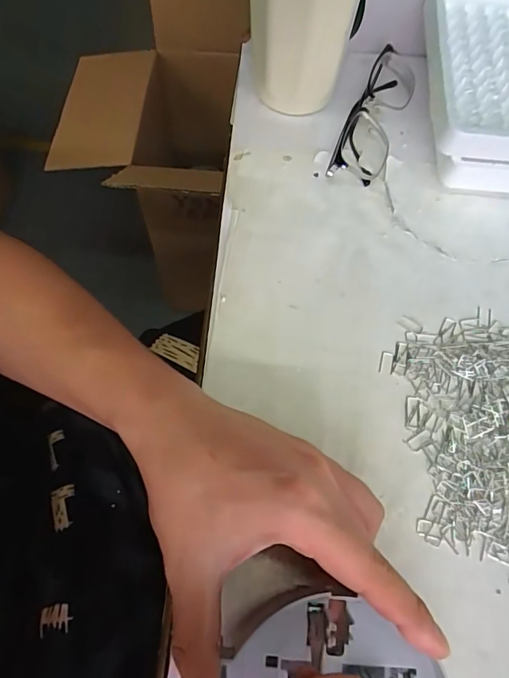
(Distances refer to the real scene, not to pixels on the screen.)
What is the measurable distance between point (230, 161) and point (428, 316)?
19.3 cm

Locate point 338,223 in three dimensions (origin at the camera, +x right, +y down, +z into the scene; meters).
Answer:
(0.062, -0.086, 0.340)

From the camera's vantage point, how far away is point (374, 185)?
352mm

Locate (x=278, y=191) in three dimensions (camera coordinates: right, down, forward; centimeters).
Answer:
(1.9, -11.3, 35.0)

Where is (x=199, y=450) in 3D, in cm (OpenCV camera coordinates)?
(-2.5, 5.2, 21.5)

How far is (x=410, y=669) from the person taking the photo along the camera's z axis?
0.702 feet

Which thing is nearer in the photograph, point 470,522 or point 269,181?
point 470,522

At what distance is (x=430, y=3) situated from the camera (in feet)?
1.193

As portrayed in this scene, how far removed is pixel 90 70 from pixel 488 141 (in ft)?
2.614

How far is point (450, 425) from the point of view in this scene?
28.3cm

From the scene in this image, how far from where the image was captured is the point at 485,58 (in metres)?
0.342

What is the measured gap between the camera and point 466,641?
0.240m

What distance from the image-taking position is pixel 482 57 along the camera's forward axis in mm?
343

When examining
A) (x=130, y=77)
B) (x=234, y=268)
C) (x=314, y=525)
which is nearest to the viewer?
(x=314, y=525)

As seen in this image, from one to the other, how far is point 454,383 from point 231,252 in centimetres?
17.3

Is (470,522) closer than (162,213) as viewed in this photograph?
Yes

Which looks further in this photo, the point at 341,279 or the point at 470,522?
the point at 341,279

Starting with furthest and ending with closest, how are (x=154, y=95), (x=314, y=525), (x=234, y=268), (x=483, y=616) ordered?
(x=154, y=95) > (x=234, y=268) > (x=483, y=616) > (x=314, y=525)

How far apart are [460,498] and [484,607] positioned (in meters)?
0.055

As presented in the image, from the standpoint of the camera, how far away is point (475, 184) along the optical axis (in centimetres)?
34.6

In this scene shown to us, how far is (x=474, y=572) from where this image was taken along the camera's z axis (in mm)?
252

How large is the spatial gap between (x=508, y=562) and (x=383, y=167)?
0.280 metres
